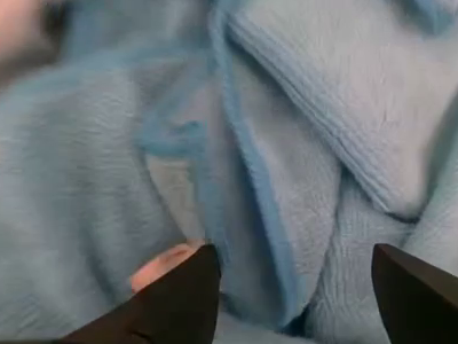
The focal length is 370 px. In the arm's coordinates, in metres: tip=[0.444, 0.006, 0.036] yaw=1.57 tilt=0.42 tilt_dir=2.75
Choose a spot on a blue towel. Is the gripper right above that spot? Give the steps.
Blue towel: at (374, 138)
Going straight down, the gripper lands at: (285, 265)
Gap right in the image ≈ 0.032 m
Gap up in the image ≈ 0.043 m
Image right, in the arm's axes = (cos(yaw), sin(yaw)) = (cos(1.57), sin(1.57)) = (0.001, 1.000)
Image up, in the arm's axes = (-sin(yaw), cos(yaw)) = (-1.000, 0.001)
Move = gap right * image right + gap up * image up = 0.032 * (0.001, 1.000) + 0.043 * (-1.000, 0.001) = (-0.043, 0.032) m
Target = tip + move = (0.444, 0.006) + (-0.043, 0.032) = (0.401, 0.038) m
Distance to move = sqrt((-0.043)^2 + 0.032^2) = 0.054 m
Lined up (within 0.02 m)? 0.054 >= 0.02, so no
